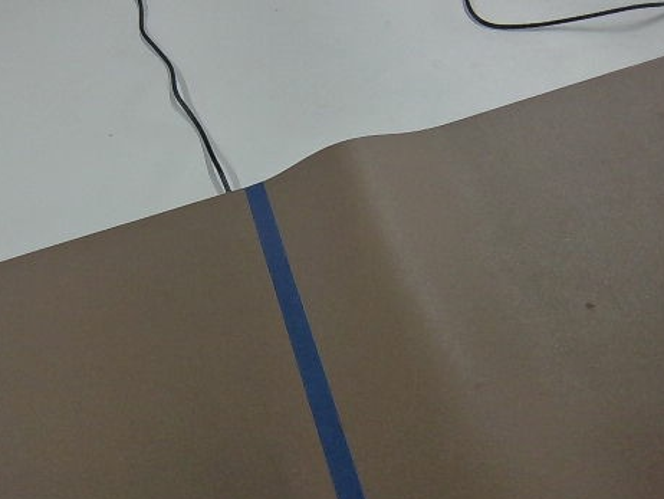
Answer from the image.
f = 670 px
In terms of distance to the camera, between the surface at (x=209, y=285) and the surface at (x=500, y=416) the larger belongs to the surface at (x=209, y=285).
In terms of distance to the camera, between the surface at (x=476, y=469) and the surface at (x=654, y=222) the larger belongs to the surface at (x=654, y=222).
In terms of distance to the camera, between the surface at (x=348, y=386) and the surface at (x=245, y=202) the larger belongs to the surface at (x=245, y=202).
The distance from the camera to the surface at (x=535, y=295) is 294 millimeters.
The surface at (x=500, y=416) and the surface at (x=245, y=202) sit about 157 millimeters from each other.
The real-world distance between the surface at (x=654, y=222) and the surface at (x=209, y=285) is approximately 206 millimeters.
